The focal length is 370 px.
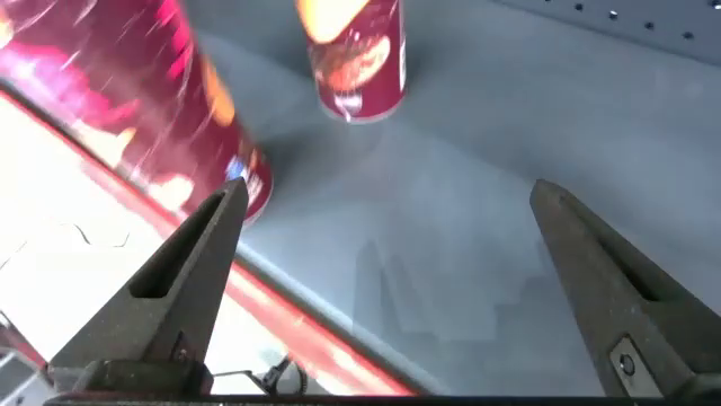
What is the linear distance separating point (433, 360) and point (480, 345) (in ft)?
0.073

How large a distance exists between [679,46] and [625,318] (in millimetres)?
269

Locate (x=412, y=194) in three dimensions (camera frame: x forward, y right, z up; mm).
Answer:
(211, 31, 4)

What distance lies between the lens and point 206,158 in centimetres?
17.4

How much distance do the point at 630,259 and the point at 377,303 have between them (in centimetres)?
11.7

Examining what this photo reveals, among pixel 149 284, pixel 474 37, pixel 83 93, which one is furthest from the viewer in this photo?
pixel 474 37

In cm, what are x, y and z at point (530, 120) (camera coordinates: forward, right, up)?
(22.9, 10.6, 5.1)

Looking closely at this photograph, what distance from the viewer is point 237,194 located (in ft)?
0.366

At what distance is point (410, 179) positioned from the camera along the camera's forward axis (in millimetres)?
217

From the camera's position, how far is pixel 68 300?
1.194 m

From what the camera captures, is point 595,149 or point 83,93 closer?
point 83,93

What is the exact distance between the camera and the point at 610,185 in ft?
0.660

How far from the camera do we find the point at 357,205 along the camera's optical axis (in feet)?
0.695

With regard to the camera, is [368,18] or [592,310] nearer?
[592,310]

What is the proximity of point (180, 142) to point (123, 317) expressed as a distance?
0.107 m

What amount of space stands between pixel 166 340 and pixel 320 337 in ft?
0.387

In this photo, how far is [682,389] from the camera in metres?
0.063

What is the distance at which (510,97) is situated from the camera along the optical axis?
0.785 feet

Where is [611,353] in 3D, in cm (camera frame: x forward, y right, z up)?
(8.1, 5.6, -3.4)

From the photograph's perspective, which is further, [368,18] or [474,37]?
[474,37]

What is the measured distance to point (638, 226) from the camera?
0.188m

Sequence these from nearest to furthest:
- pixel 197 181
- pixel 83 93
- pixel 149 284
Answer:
pixel 149 284 < pixel 83 93 < pixel 197 181

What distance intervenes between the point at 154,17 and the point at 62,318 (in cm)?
142.8
